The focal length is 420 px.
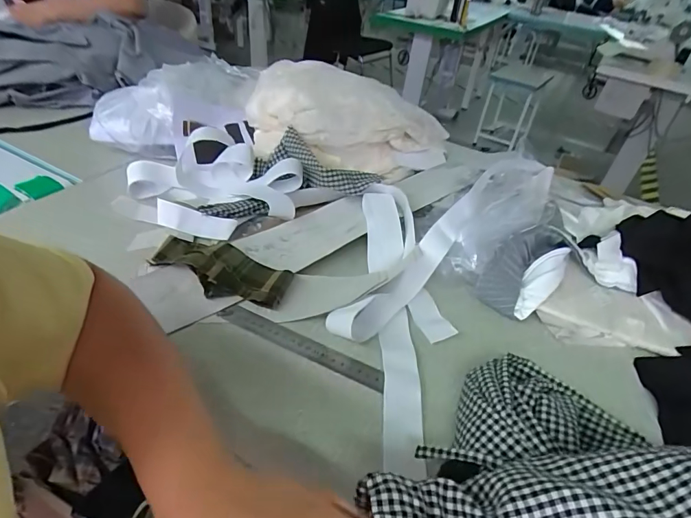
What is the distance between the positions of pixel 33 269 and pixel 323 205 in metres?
0.413

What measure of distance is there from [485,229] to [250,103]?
474 mm

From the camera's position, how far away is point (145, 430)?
265mm

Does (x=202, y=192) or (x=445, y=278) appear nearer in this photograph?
(x=445, y=278)

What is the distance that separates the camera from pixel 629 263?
0.562 metres

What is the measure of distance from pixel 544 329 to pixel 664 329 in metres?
0.148

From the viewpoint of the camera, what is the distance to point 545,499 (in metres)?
0.255

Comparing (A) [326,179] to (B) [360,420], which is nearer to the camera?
(B) [360,420]

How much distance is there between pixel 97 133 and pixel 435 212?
1.903ft

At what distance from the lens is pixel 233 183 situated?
646 millimetres

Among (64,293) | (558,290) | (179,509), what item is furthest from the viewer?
(558,290)

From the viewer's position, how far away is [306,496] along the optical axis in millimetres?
248

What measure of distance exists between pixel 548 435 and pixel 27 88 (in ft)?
3.520

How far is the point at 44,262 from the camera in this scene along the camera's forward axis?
0.893ft

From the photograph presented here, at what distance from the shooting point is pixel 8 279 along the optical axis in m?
0.236

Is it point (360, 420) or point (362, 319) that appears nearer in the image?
point (360, 420)

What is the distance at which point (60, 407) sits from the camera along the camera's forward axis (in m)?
0.760

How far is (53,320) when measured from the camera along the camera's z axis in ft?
0.850

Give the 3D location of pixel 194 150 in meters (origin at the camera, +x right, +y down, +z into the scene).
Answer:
(-0.239, -0.171, 0.657)

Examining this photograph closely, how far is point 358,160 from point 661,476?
557mm

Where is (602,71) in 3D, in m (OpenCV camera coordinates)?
(1.311, -0.957, 2.122)

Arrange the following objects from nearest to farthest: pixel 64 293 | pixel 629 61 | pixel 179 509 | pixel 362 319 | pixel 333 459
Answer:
pixel 179 509 < pixel 64 293 < pixel 333 459 < pixel 362 319 < pixel 629 61

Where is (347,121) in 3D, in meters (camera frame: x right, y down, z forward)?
(0.003, -0.218, 0.661)
